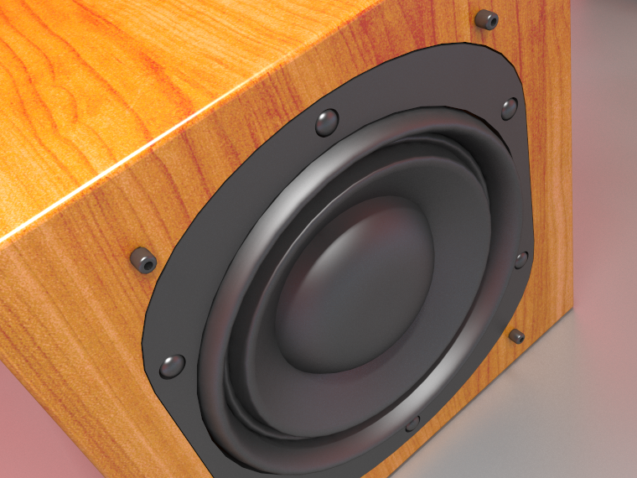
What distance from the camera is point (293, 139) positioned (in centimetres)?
35

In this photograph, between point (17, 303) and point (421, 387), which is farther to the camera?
point (421, 387)

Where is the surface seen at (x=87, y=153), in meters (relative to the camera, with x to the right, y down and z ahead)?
(-0.10, -0.04, 0.31)

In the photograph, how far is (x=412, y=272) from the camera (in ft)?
1.48

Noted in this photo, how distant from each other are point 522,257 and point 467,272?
53 mm

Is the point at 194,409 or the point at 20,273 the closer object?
the point at 20,273

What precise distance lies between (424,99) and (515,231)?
0.15 meters

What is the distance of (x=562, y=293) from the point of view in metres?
0.60

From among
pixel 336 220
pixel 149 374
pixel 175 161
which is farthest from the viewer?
pixel 336 220

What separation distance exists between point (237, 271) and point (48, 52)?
0.15 m

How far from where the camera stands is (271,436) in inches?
18.0

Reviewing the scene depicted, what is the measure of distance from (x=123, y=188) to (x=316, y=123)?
3.9 inches

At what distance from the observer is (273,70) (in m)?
0.32

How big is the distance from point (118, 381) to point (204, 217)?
0.09m

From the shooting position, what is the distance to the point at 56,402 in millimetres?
331

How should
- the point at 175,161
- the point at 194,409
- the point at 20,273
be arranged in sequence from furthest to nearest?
the point at 194,409, the point at 175,161, the point at 20,273

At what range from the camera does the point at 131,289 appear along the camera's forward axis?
328 mm

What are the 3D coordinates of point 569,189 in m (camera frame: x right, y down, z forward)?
(0.18, -0.03, 0.53)

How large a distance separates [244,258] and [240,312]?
42 mm

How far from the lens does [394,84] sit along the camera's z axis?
1.22ft

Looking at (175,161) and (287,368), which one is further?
(287,368)

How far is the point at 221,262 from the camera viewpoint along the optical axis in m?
0.35

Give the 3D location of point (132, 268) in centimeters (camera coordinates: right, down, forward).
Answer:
(-8, 1, 32)
